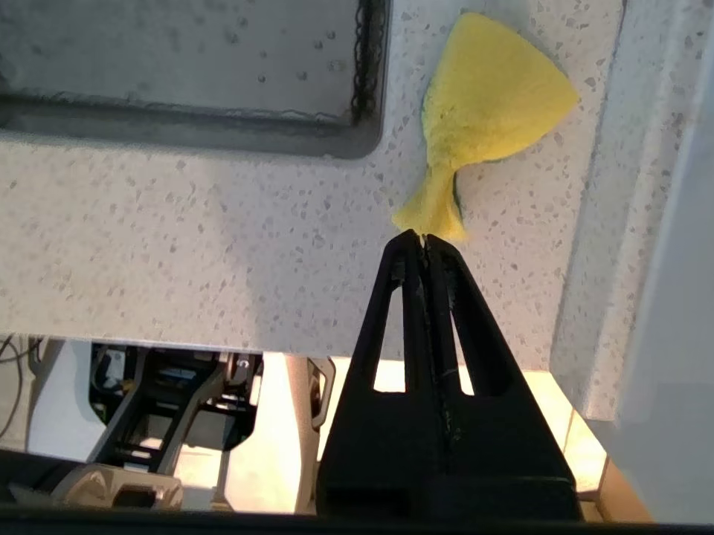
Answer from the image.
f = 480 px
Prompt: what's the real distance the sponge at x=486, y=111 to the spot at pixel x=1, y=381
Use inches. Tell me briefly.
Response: About 61.0 inches apart.

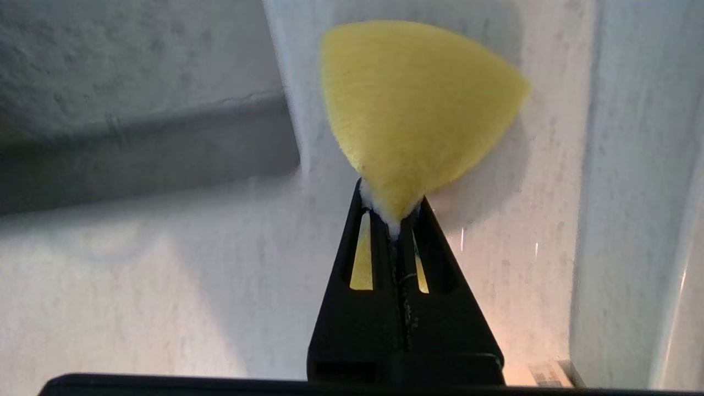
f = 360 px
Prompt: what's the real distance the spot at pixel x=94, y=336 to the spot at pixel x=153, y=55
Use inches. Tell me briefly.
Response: About 5.0 inches apart.

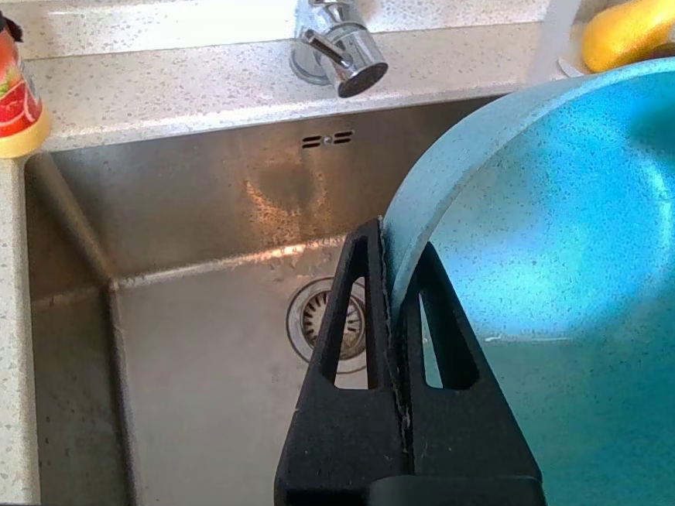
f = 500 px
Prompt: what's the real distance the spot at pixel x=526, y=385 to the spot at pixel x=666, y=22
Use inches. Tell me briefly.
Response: About 18.9 inches apart.

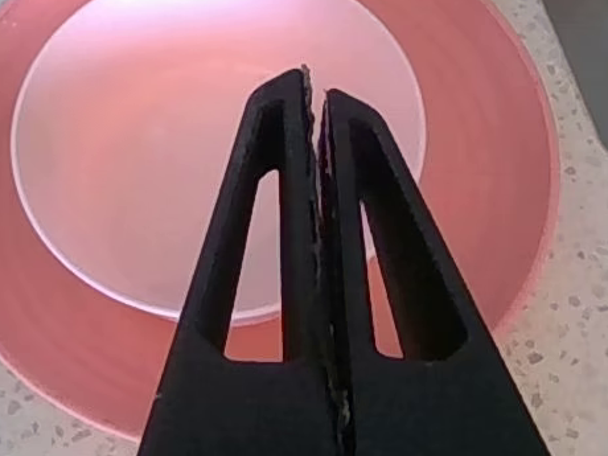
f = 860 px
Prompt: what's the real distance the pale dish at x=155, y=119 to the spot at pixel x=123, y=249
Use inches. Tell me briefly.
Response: About 1.8 inches apart.

